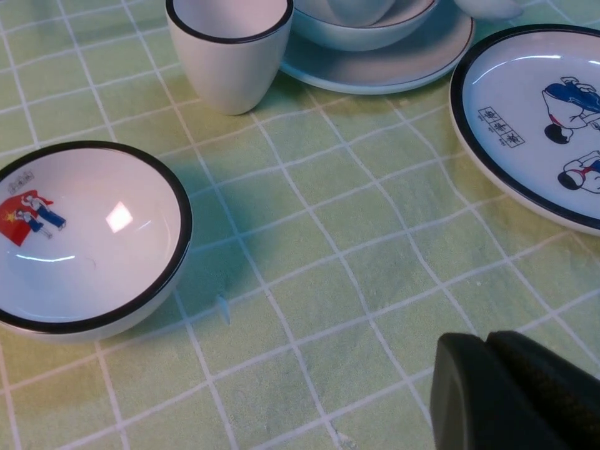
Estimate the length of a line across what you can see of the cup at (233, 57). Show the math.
Physical size ~ 6.3 cm
Opposite edges: (179, 57), (281, 57)
Apparent size = 281 - 179 = 102 px
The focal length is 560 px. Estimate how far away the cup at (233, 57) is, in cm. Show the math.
Depth = focal length * physical size / apparent size = 560 * 6.3 / 102 = 34.6 cm
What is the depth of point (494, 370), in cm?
9.9
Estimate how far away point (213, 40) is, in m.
0.318
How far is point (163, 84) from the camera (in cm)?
40.3
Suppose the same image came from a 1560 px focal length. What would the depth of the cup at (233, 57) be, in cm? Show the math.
Depth = focal length * physical size / apparent size = 1560 * 6.3 / 102 = 96.4 cm
